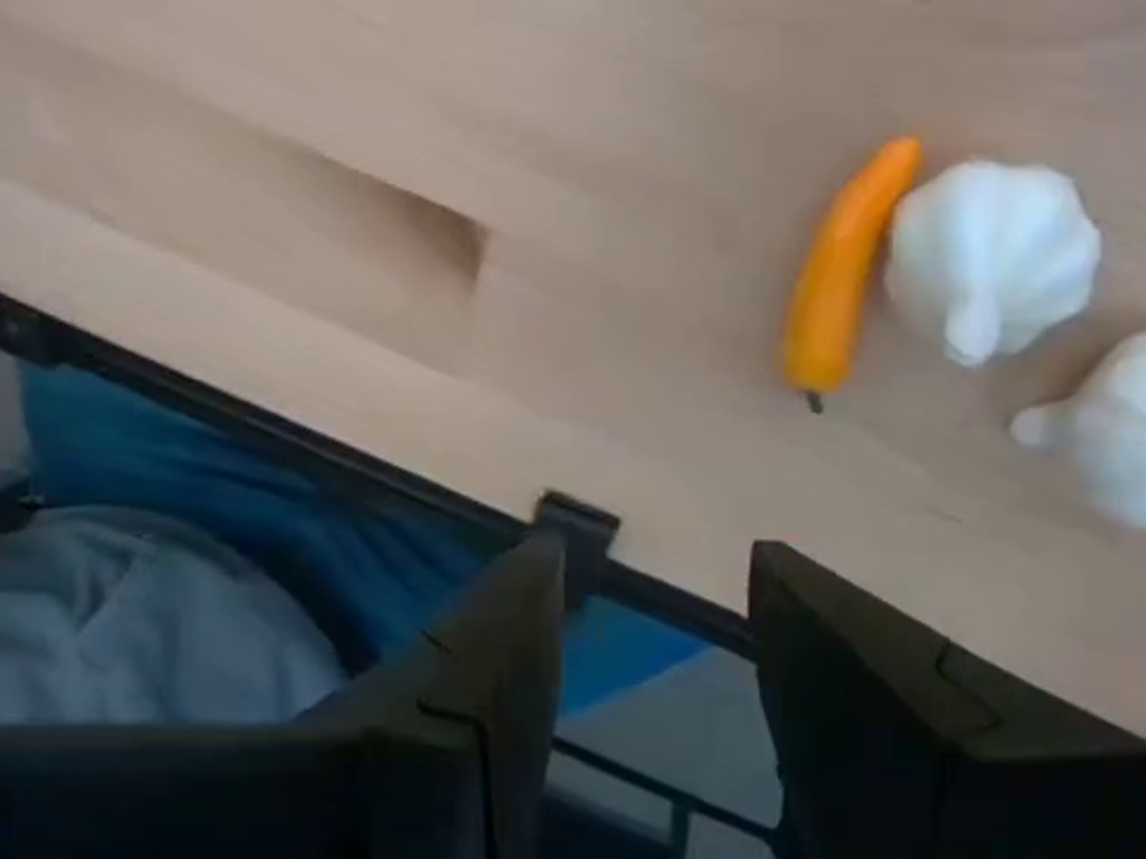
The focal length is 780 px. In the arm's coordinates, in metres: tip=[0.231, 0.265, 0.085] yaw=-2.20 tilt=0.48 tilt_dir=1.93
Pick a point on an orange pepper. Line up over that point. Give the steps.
Orange pepper: pixel (834, 277)
Spot straight below the gripper: (744, 266)
Offset right in the picture ≈ 0.018 m
Offset up in the picture ≈ 0.007 m
Picture right, in the arm's axes = (cos(yaw), sin(yaw)) = (cos(-2.20), sin(-2.20)) = (-0.589, -0.808)
Picture up, in the arm's axes = (-sin(yaw), cos(yaw)) = (0.808, -0.589)
Move = offset right · picture right + offset up · picture up = 0.018 · (-0.589, -0.808) + 0.007 · (0.808, -0.589) = (-0.005, -0.019) m
Target = tip + move = (0.231, 0.265) + (-0.005, -0.019) = (0.226, 0.246) m
Length of the move = √((-0.005)² + (-0.019)²) = 0.01965 m
Lined up before the move (within 0.02 m)? 0.01965 < 0.02, so yes
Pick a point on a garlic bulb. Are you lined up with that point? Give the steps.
Garlic bulb: pixel (994, 239)
Spot straight below the gripper: (744, 266)
Offset right in the picture ≈ 0.042 m
Offset up in the picture ≈ 0.023 m
Picture right, in the arm's axes = (cos(yaw), sin(yaw)) = (cos(-2.20), sin(-2.20)) = (-0.589, -0.808)
Picture up, in the arm's axes = (-sin(yaw), cos(yaw)) = (0.808, -0.589)
Move = offset right · picture right + offset up · picture up = 0.042 · (-0.589, -0.808) + 0.023 · (0.808, -0.589) = (-0.006, -0.047) m
Target = tip + move = (0.231, 0.265) + (-0.006, -0.047) = (0.225, 0.218) m
Length of the move = √((-0.006)² + (-0.047)²) = 0.047 m
Lined up (within 0.02 m)? 0.047 ≥ 0.02, so no
